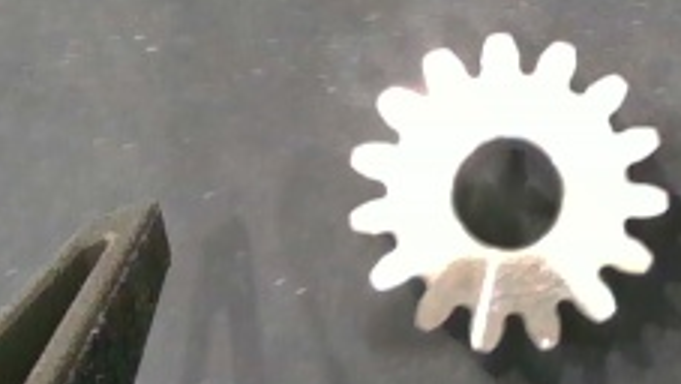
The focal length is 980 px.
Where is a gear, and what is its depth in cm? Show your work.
Position in the image: (496, 106)
Opposite edges: (510, 37), (510, 316)
Apparent size = 316 − 37 = 279 px
Actual size ≈ 3.8 cm
Distance from the camera = focal length × actual size ÷ apparent size = 980 × 3.8 ÷ 279 = 13.3 cm
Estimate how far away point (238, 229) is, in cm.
15.8
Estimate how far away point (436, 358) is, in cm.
15.8
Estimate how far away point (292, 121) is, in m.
0.156
